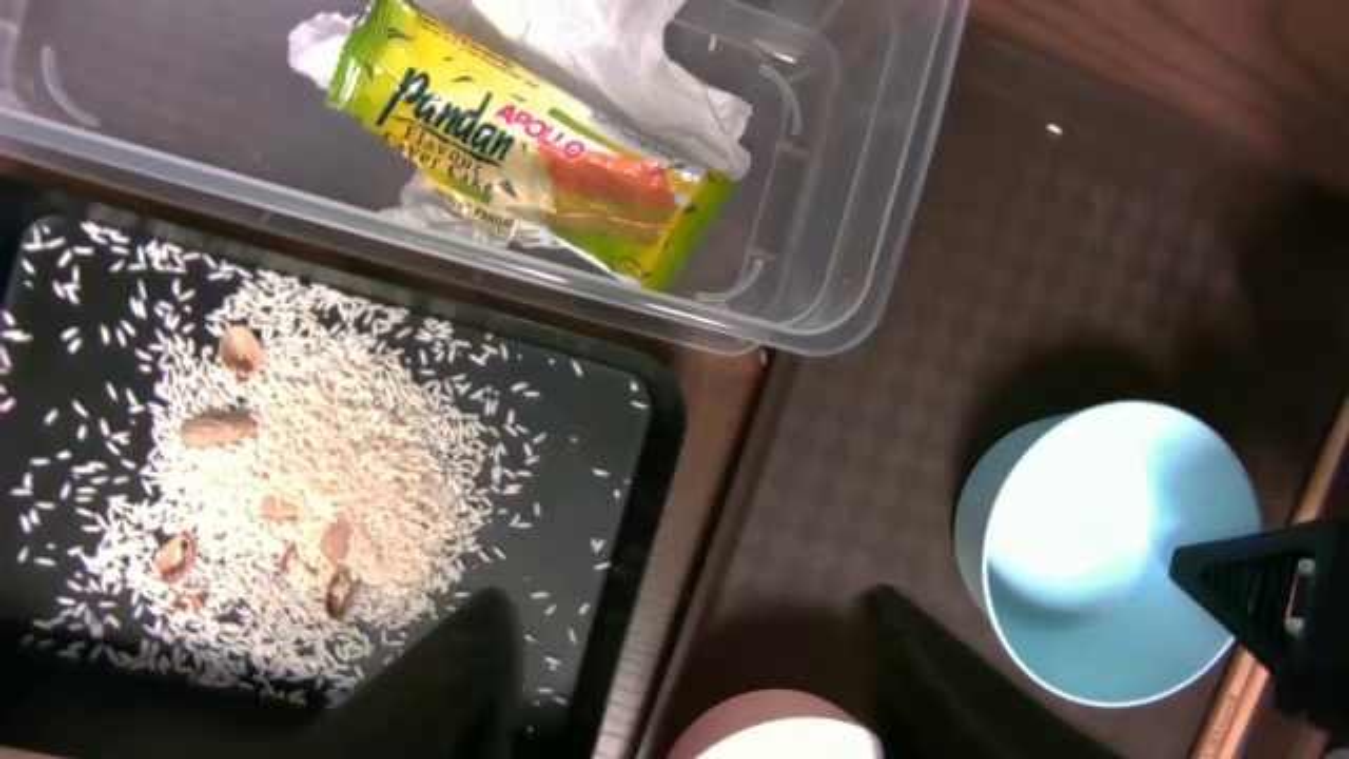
Side to side, the width of the light blue bowl at pixel (1111, 483) is about 123 mm.
